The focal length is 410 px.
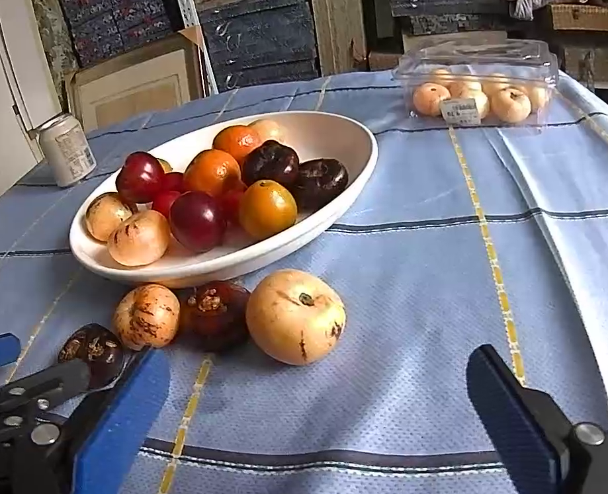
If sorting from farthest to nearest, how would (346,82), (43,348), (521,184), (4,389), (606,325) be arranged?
1. (346,82)
2. (521,184)
3. (43,348)
4. (606,325)
5. (4,389)

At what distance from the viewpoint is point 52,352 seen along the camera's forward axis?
23.4 cm

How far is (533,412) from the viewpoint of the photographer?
0.244ft

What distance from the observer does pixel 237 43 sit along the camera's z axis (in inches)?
50.80

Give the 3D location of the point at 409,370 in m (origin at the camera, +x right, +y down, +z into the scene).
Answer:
(0.049, 0.058, 0.181)

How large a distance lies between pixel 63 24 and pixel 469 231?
6.083ft

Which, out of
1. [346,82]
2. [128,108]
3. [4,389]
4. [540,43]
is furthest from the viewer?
[128,108]

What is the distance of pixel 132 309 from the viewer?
211 millimetres

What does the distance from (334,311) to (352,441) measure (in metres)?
0.061

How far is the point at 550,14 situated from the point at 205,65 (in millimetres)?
1147

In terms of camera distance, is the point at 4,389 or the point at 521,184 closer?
the point at 4,389

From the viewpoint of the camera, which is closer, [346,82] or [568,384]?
[568,384]

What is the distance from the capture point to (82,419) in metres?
0.077

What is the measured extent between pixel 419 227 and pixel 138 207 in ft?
0.745

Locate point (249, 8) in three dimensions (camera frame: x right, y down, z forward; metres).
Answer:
(-0.190, -0.810, 1.206)

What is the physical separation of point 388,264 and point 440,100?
0.247 m

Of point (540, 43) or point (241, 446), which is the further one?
point (540, 43)

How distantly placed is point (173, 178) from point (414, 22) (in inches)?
43.83

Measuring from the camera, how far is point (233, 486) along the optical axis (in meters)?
0.151

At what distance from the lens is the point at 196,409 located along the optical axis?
0.186 meters

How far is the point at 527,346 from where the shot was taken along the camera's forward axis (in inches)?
6.80

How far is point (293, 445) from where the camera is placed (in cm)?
16.2

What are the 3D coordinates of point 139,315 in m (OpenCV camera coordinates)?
(-0.088, 0.037, 0.205)
